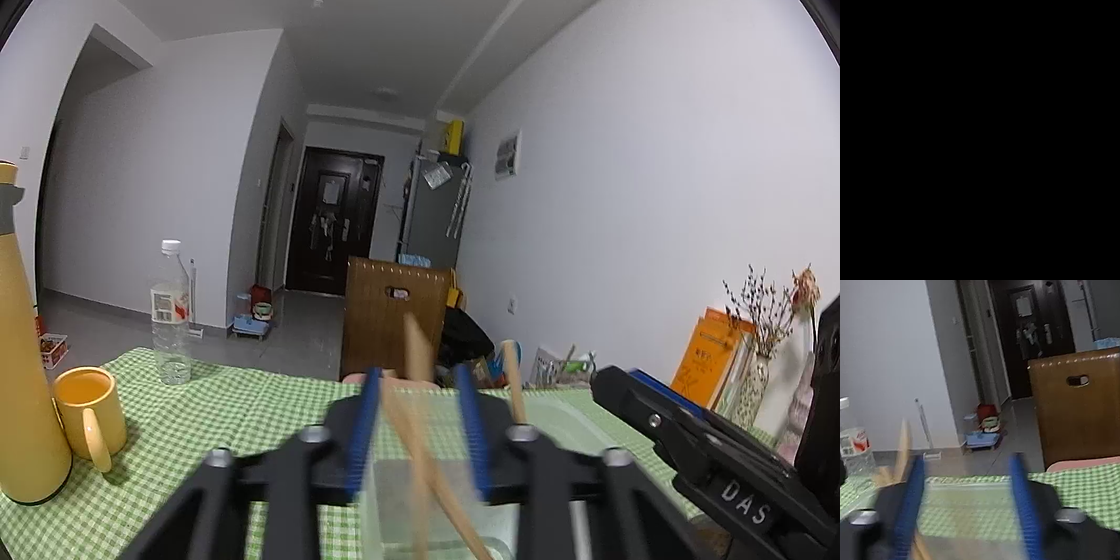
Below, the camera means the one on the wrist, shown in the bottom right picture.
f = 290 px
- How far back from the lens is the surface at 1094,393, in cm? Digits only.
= 109.7
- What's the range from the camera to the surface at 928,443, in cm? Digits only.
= 296.4
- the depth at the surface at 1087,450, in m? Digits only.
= 1.146
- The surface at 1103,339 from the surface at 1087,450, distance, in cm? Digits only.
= 173.4
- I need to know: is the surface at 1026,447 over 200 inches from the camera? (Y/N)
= N.
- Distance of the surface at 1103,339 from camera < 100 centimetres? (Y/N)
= N.
